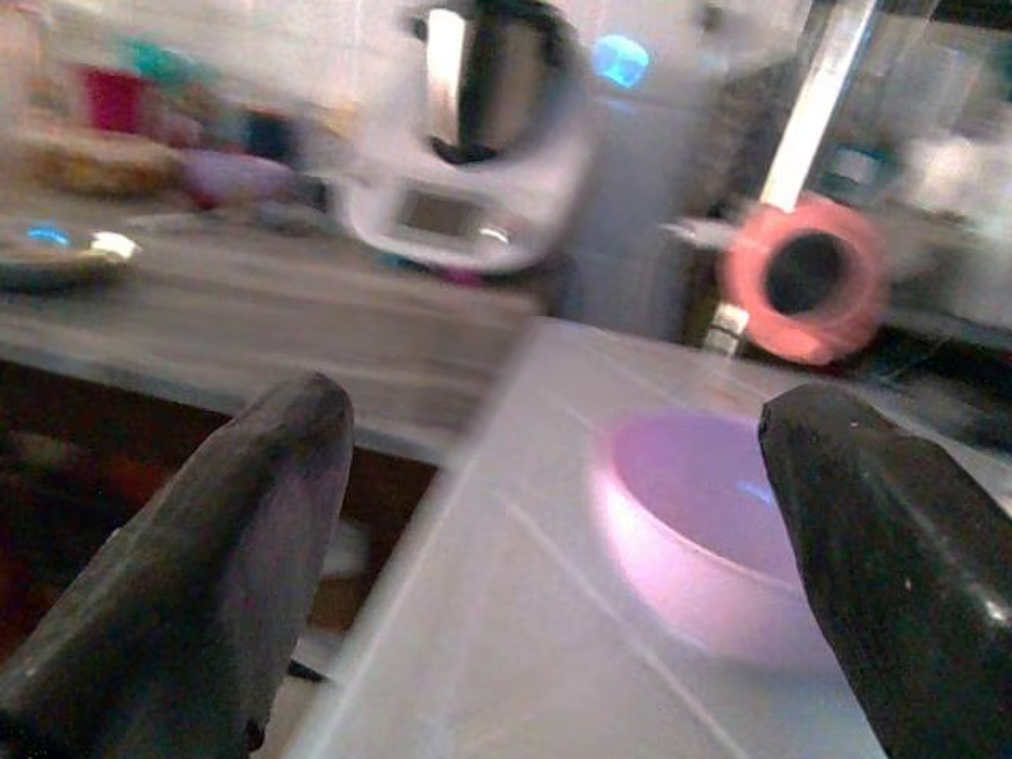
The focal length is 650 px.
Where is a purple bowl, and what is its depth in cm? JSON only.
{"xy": [215, 177], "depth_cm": 84.1}
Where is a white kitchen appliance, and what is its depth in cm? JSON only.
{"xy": [448, 190], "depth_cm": 73.8}
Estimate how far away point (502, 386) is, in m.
0.471
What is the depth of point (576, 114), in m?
0.768
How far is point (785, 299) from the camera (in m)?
0.623
